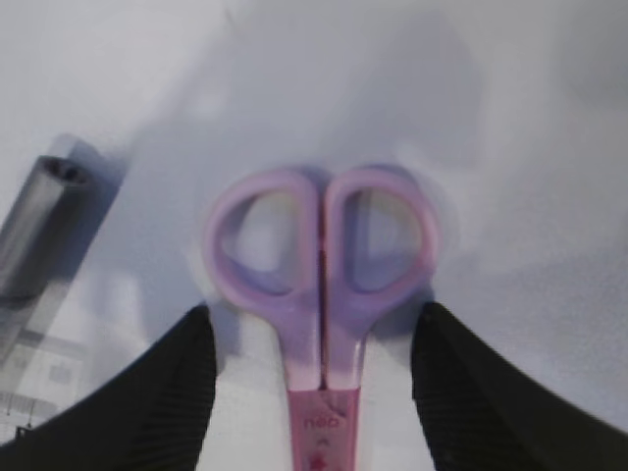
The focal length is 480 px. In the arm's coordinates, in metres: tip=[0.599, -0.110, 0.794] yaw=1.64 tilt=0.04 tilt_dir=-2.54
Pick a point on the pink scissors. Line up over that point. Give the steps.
Pink scissors: pixel (323, 285)
Going straight down, the gripper lands at: (311, 317)
Error right in the image ≈ 0.003 m
Error up in the image ≈ 0.012 m
Image right, in the arm's axes = (cos(yaw), sin(yaw)) = (cos(1.64), sin(1.64)) = (-0.069, 0.998)
Image up, in the arm's axes = (-sin(yaw), cos(yaw)) = (-0.998, -0.069)
Move = error right * image right + error up * image up = 0.003 * (-0.069, 0.998) + 0.012 * (-0.998, -0.069) = (-0.012, 0.002) m
Goal = tip + move = (0.599, -0.110) + (-0.012, 0.002) = (0.587, -0.108) m
Length of the move = sqrt((-0.012)^2 + 0.002^2) = 0.012 m
Lined up before the move (within 0.02 m)? 0.012 < 0.02, so yes
